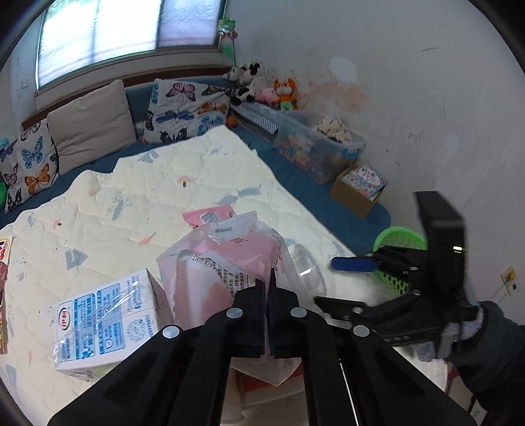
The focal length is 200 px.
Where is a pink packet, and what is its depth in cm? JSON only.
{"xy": [196, 218], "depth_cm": 25.9}
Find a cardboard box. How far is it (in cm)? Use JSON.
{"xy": [341, 191], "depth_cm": 83.9}
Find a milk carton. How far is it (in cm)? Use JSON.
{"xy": [102, 324], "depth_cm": 8.8}
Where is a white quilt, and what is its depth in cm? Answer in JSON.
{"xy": [112, 223], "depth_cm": 25.2}
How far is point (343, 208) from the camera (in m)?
0.853
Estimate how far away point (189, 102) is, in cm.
111.5
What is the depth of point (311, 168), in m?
0.945
